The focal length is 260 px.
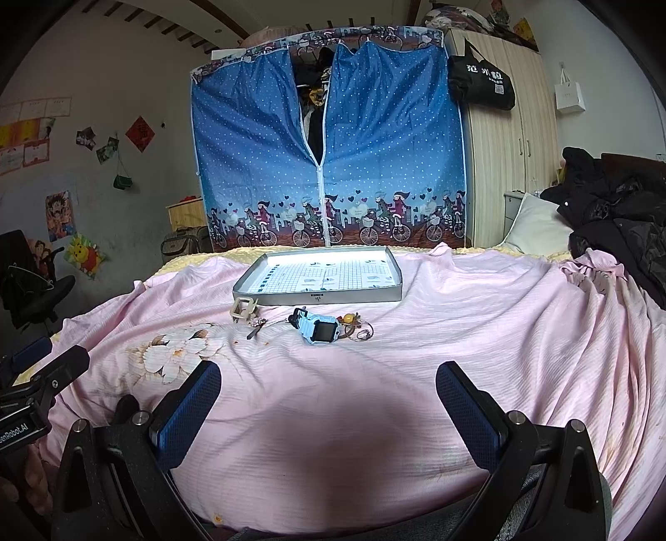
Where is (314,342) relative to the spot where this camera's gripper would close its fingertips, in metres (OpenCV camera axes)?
(-0.022, 0.035, 0.215)

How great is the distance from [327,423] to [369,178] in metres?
1.166

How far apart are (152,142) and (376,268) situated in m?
2.768

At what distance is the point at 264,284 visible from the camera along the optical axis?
583 millimetres

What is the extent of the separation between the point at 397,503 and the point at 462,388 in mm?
147

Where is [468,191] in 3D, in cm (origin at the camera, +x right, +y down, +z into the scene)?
(75.0, -53.1, 115.4)

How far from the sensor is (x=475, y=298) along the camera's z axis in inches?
16.74

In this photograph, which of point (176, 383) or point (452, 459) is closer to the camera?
point (452, 459)

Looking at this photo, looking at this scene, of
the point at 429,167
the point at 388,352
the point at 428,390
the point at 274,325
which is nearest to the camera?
the point at 428,390

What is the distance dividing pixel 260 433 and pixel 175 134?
3.218 metres

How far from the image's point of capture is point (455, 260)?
56.7 centimetres

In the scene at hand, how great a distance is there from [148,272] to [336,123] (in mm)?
2164

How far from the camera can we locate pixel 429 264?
1.769 feet

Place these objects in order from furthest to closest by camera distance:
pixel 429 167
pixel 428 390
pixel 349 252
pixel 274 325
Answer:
pixel 429 167
pixel 349 252
pixel 274 325
pixel 428 390

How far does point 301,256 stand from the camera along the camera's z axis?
0.702 m

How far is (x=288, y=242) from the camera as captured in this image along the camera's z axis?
1.382 m

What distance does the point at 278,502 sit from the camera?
0.155 m

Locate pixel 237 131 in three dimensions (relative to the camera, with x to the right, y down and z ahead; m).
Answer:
(-0.512, -0.882, 1.156)

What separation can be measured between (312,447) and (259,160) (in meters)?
1.353

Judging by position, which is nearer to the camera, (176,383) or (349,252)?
(176,383)

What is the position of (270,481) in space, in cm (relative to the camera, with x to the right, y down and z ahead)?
(-5.1, 16.7, 17.3)

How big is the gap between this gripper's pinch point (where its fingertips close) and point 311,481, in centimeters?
13.4

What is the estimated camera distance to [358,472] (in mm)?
175

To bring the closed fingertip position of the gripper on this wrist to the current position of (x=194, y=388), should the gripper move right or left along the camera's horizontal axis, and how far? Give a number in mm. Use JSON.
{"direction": "left", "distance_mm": 50}

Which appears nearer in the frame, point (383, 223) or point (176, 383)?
point (176, 383)

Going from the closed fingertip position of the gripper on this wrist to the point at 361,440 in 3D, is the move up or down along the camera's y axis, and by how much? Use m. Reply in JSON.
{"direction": "down", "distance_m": 0.101}

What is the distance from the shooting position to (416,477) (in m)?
0.161
